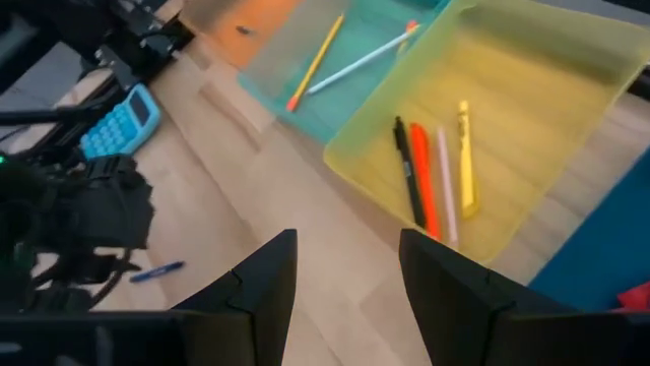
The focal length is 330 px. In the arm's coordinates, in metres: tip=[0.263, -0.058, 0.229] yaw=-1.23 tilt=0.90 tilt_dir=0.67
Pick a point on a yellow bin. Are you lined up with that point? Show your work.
Yellow bin: pixel (538, 61)
Where the gripper would land, going straight down: (430, 312)
Gap right in the image ≈ 0.155 m
Gap up in the image ≈ 0.259 m
Image right, in the arm's axes = (cos(yaw), sin(yaw)) = (cos(-1.23), sin(-1.23)) = (0.334, -0.942)
Image up, in the arm's axes = (-sin(yaw), cos(yaw)) = (0.942, 0.334)
Move = gap right × image right + gap up × image up = 0.155 × (0.334, -0.942) + 0.259 × (0.942, 0.334) = (0.296, -0.060) m
New position = tip + move = (0.263, -0.058) + (0.296, -0.060) = (0.559, -0.118) m
Length of the move = √(0.296² + (-0.060)²) = 0.302 m
Lined up (within 0.02 m)? 0.302 ≥ 0.02, so no
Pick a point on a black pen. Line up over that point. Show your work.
Black pen: pixel (400, 132)
Where the gripper would land, going straight down: (430, 312)
Gap right in the image ≈ -0.007 m
Gap up in the image ≈ 0.199 m
Image right, in the arm's axes = (cos(yaw), sin(yaw)) = (cos(-1.23), sin(-1.23)) = (0.334, -0.942)
Image up, in the arm's axes = (-sin(yaw), cos(yaw)) = (0.942, 0.334)
Move = gap right × image right + gap up × image up = -0.007 × (0.334, -0.942) + 0.199 × (0.942, 0.334) = (0.185, 0.073) m
New position = tip + move = (0.263, -0.058) + (0.185, 0.073) = (0.448, 0.015) m
Length of the move = √(0.185² + 0.073²) = 0.199 m
Lined up before the move (within 0.02 m)? 0.199 ≥ 0.02, so no
